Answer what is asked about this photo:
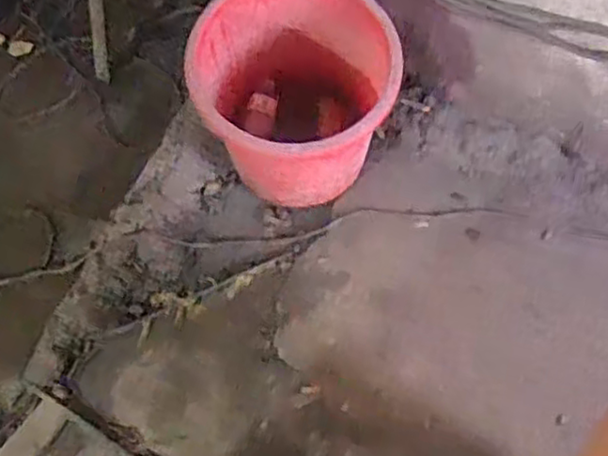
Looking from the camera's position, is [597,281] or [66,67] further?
[66,67]

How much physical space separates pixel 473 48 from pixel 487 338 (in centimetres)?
58.1

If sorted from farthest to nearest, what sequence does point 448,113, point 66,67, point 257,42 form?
point 66,67 → point 448,113 → point 257,42

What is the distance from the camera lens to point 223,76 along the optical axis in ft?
4.716

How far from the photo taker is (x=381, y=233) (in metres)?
1.479

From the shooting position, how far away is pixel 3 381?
134.2cm

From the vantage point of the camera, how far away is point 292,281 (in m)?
1.450

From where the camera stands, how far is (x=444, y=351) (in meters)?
1.356

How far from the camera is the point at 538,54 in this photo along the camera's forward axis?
4.381 feet

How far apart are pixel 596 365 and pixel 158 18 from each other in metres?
1.405

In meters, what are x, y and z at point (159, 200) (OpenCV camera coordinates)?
(-0.302, -0.056, 1.493)

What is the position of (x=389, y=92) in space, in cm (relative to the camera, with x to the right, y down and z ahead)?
(16.0, -25.0, 132.1)

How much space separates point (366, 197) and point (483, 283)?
1.004 ft

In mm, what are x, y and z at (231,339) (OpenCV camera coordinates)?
(-142, 222, 1390)

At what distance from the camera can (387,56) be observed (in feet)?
4.644

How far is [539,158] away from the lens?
1.470m

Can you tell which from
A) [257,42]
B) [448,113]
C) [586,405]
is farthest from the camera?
[448,113]

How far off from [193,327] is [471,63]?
0.790 meters

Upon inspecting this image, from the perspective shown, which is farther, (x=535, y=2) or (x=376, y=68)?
(x=376, y=68)

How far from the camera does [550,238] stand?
1.420 metres

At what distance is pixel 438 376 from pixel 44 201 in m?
0.966

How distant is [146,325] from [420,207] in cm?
61.8

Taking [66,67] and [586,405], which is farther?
[66,67]
